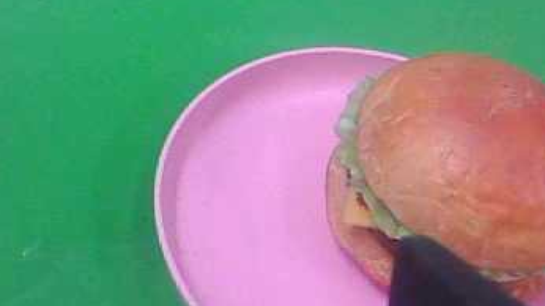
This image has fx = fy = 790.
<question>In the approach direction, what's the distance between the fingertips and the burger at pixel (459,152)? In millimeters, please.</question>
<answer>In the pointing direction, the distance still to close between the jaws and the burger at pixel (459,152) is 177 millimeters.</answer>
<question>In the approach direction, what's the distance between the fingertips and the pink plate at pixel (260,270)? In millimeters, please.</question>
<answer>In the pointing direction, the distance still to close between the jaws and the pink plate at pixel (260,270) is 221 millimeters.</answer>
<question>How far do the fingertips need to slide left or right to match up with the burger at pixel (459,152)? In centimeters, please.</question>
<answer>The off-center distance of the burger at pixel (459,152) from the gripper centerline is 11.9 centimeters right.</answer>
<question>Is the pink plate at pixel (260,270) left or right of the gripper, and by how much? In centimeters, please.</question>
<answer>Laterally, the pink plate at pixel (260,270) lies away from the gripper tips by 5.1 centimeters right.</answer>
